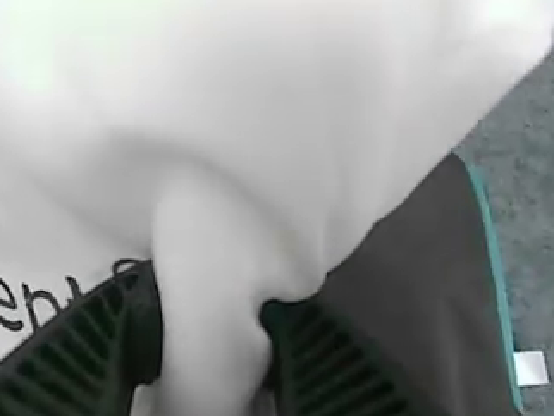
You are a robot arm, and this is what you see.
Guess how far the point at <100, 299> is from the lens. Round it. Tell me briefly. Approximately 5 inches.
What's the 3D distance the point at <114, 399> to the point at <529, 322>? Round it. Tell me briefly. Just about 12 inches.
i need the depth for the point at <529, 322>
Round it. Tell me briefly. Depth: 15 inches.
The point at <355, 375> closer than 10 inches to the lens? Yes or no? yes
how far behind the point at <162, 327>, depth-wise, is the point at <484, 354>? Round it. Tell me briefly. 7 inches, approximately.
